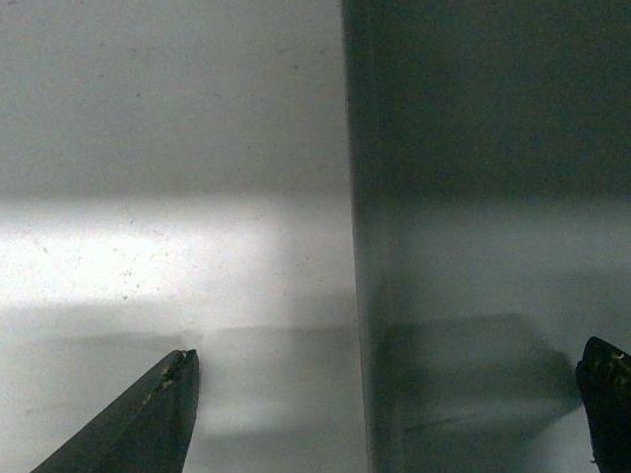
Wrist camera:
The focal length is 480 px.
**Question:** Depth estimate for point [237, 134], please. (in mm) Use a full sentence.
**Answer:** The range from the camera to point [237, 134] is 119 mm.

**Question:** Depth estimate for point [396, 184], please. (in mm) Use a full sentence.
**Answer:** The range from the camera to point [396, 184] is 114 mm.

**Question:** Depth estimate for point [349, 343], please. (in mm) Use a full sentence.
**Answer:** The range from the camera to point [349, 343] is 103 mm.

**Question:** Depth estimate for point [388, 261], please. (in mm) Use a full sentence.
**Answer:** The range from the camera to point [388, 261] is 110 mm.

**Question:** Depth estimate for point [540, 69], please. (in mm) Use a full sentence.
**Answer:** The range from the camera to point [540, 69] is 122 mm.

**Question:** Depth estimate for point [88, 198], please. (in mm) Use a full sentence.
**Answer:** The range from the camera to point [88, 198] is 116 mm.

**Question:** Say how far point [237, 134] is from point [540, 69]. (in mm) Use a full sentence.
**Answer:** Going straight from point [237, 134] to point [540, 69] covers 80 mm.

